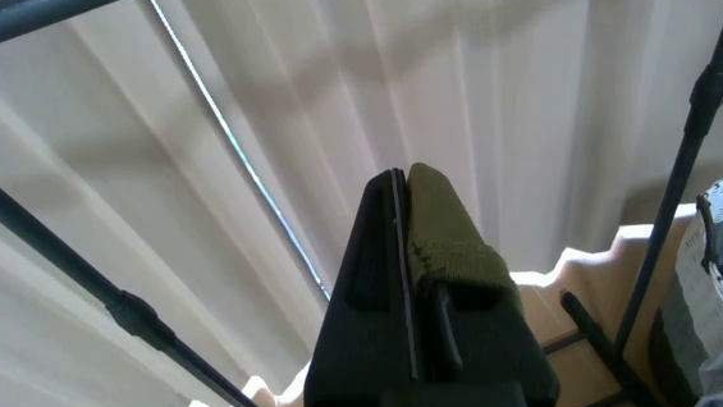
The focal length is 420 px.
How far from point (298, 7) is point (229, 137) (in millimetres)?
212

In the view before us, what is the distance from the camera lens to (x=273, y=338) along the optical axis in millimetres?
1045

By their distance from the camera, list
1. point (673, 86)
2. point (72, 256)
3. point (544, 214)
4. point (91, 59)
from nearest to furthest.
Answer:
point (72, 256)
point (91, 59)
point (673, 86)
point (544, 214)

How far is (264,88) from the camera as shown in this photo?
2.053 ft

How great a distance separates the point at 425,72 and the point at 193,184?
434 mm

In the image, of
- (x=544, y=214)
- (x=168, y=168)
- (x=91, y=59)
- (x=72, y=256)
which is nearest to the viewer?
(x=72, y=256)

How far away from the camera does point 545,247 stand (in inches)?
43.41

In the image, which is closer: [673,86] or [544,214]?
[673,86]

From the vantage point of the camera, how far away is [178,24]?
51.1 cm

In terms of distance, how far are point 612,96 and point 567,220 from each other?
35.2 cm

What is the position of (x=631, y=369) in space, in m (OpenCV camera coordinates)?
(0.631, 0.388, 0.962)

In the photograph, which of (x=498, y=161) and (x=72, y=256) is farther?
(x=498, y=161)

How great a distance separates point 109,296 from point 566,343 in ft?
3.402

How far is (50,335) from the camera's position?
2.787 feet

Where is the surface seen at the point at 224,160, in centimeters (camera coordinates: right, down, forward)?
(-21.3, -6.7, 66.1)

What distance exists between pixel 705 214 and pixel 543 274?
561 mm

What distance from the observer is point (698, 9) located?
737 mm

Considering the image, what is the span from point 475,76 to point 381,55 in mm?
163

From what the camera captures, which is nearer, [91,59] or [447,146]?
[91,59]

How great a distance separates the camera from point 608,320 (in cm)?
107.2

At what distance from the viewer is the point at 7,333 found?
79.9cm

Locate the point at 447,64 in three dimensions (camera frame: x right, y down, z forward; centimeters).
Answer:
(13.5, -22.0, 66.2)

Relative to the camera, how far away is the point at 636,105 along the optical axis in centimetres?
83.1
